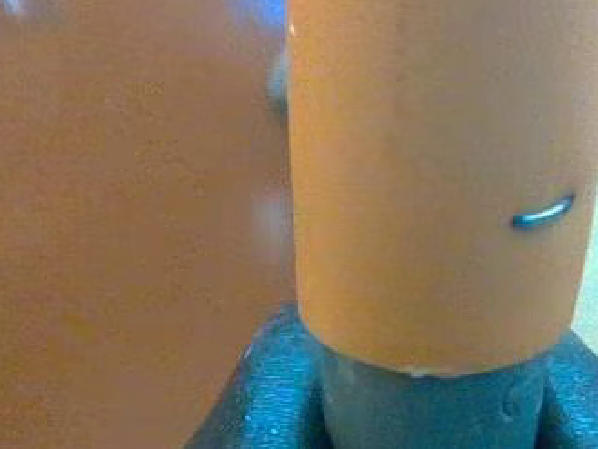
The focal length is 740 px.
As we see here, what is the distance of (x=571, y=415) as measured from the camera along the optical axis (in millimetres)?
64

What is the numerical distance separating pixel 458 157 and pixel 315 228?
0.013 meters

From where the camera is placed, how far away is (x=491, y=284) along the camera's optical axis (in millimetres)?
56

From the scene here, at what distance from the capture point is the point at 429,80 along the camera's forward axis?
53mm

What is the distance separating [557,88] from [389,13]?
13mm

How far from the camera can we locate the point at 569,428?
0.063 m

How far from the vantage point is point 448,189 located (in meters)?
0.054

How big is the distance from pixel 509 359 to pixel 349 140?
0.071 ft

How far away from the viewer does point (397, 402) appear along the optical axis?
5.9 cm

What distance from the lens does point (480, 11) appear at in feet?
0.171

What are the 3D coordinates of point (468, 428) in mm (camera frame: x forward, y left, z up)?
(60, -14, -17)

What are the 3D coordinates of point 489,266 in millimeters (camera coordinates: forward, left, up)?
(55, -14, -3)

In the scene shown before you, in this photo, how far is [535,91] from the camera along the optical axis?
0.174 ft

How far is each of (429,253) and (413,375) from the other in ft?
0.034

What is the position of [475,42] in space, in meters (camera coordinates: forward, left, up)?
(0.052, -0.012, 0.013)

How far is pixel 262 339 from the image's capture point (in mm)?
78
